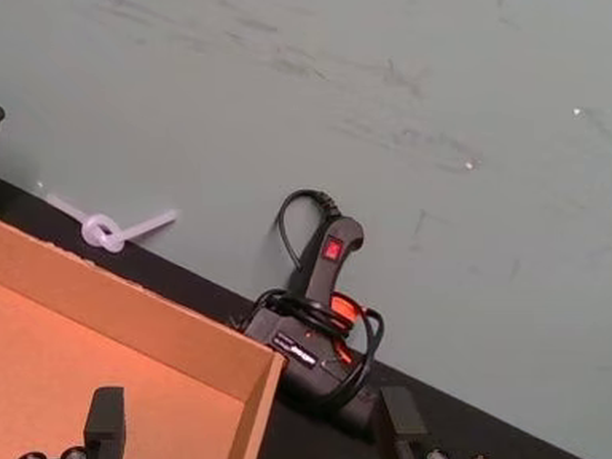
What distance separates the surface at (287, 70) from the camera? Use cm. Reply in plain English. Maybe 38.4 cm.
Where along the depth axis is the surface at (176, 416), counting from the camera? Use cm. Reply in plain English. Roughly 32.4 cm.
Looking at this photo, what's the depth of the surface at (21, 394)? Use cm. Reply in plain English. 29.3 cm, roughly.
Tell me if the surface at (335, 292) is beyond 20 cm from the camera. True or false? true
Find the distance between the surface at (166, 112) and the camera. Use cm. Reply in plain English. The depth is 41.0 cm.
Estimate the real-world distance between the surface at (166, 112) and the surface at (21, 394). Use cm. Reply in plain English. My estimate is 20.3 cm.
